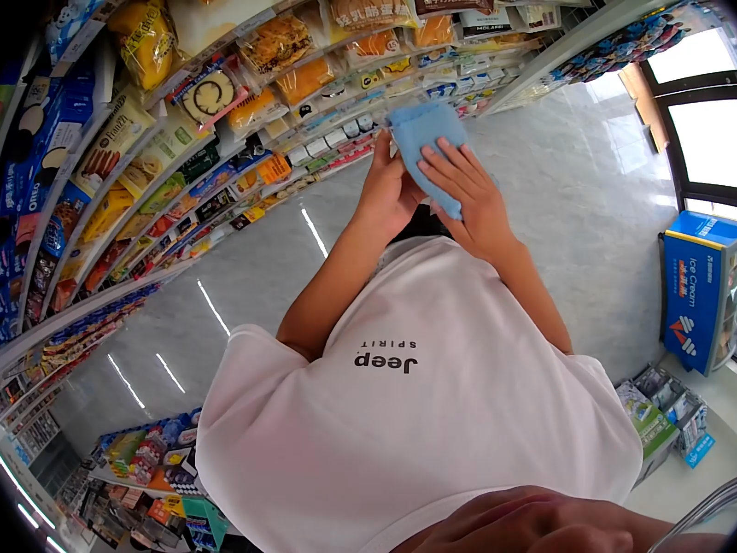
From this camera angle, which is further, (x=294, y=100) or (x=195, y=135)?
(x=294, y=100)

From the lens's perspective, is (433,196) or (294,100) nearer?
(433,196)

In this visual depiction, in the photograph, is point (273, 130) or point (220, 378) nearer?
point (220, 378)

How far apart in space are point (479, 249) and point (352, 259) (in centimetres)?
16.2

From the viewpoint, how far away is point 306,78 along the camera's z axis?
451 mm

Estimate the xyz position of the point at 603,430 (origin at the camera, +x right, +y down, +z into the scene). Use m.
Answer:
(0.217, 0.144, 0.164)

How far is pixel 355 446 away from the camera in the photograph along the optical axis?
156 mm

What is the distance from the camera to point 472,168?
0.32m

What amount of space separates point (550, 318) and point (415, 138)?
325 millimetres

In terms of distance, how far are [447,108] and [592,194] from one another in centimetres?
164.1

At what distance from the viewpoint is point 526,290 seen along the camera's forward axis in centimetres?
36.1

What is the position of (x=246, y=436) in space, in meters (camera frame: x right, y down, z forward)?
(-0.087, 0.111, 0.162)

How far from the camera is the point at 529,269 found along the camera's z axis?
1.167 feet

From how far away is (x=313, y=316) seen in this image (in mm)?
365

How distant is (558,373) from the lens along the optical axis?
21.4cm

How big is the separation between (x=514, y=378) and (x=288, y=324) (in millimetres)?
296

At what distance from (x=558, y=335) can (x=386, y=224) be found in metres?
0.32

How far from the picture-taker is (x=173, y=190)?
55.1 cm

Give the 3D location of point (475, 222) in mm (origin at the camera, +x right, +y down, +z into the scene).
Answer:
(129, -66, 323)

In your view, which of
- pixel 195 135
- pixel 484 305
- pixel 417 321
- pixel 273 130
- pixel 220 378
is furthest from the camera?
pixel 273 130

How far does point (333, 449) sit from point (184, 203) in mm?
883

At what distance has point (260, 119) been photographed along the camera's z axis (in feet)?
1.59

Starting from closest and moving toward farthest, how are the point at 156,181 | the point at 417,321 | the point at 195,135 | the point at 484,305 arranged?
1. the point at 417,321
2. the point at 484,305
3. the point at 195,135
4. the point at 156,181
